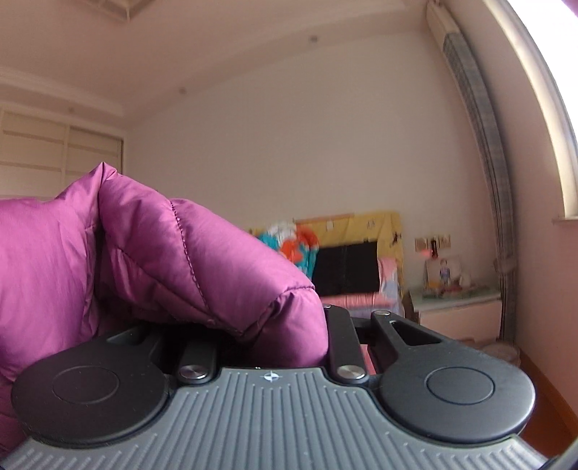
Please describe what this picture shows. The picture shows an indoor room with pale walls and a high ceiling, seen past a dark gripper and a large piece of bright purple-pink fabric, with assorted furnishings in the background.
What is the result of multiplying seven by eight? Seven multiplied by eight is fifty-six.
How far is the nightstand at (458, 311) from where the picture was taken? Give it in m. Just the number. 1.11
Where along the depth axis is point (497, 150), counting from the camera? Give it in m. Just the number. 1.06
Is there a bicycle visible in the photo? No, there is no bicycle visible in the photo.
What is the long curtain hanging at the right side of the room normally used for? It is normally used to cover a window in order to block light and provide privacy.
